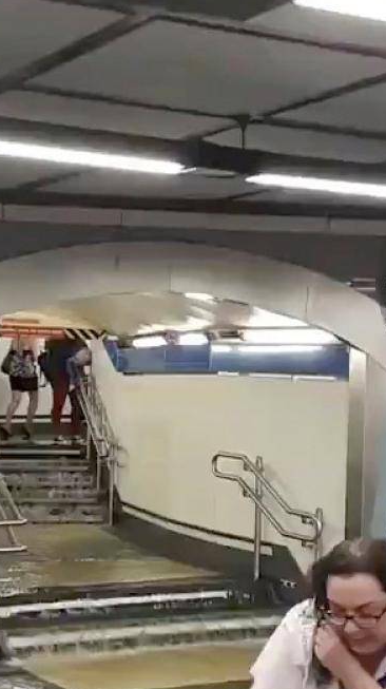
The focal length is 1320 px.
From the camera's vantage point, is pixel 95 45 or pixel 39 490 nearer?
pixel 95 45

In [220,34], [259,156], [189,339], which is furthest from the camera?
[189,339]

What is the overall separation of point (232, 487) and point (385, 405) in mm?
2724

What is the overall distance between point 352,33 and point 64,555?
788 cm

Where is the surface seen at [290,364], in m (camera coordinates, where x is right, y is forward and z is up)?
(0.76, 10.39, -0.16)

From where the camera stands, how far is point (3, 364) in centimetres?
1501

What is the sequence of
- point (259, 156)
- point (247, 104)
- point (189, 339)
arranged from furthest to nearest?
point (189, 339) > point (259, 156) > point (247, 104)

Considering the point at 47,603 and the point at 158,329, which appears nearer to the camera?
the point at 47,603

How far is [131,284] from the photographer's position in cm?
822

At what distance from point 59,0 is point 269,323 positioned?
6971mm

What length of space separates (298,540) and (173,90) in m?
5.72

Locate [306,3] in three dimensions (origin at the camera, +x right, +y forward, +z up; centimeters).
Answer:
(28, 337, 83)

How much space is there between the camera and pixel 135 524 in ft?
42.4

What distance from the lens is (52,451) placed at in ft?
47.4

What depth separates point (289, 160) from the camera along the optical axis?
6435 mm

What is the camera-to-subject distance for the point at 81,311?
13.7 metres

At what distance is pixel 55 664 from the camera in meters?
7.84

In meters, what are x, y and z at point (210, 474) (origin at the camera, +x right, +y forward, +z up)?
(0.16, 11.78, -1.16)

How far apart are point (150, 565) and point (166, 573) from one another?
53 cm

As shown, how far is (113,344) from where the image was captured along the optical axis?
14.3 meters

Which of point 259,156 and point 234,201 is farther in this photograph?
point 234,201

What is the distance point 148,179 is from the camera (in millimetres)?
7217

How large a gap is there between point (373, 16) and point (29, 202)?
456cm
